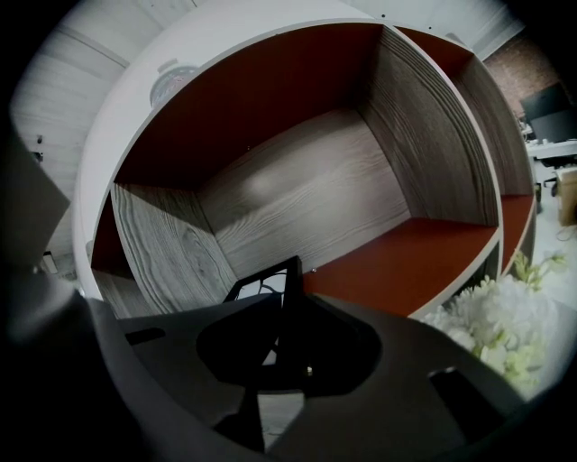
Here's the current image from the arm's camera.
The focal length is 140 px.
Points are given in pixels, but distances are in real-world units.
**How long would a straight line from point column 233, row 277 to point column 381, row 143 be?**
roughly 30.5 cm

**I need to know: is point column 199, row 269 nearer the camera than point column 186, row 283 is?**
no

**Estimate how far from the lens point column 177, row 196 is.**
roughly 15.7 cm

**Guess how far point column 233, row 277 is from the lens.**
roughly 19.9 cm

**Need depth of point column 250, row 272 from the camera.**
roughly 20.4 cm

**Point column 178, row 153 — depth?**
roughly 11.3 cm

